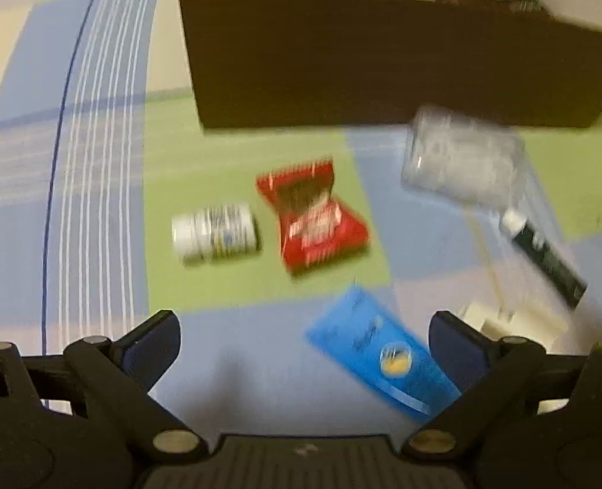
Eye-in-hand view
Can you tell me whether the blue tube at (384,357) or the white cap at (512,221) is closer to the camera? the blue tube
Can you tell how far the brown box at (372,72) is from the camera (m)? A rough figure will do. 0.25 m
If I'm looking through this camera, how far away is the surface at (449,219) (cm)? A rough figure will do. 27 cm
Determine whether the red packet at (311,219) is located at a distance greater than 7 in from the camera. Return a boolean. true
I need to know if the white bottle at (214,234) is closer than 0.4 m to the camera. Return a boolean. true
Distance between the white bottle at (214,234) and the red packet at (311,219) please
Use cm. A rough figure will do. 6 cm
